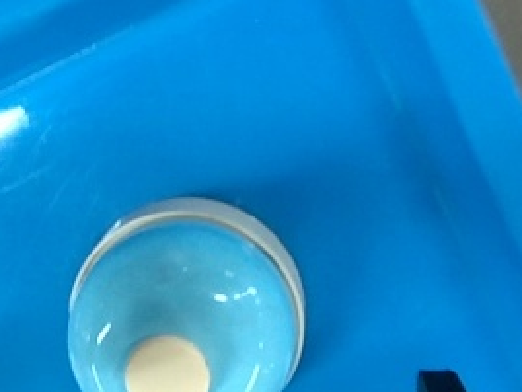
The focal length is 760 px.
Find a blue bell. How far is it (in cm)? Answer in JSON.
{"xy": [186, 346], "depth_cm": 17.4}
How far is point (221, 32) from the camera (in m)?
0.20
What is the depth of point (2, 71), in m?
0.20
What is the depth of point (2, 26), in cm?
18.0
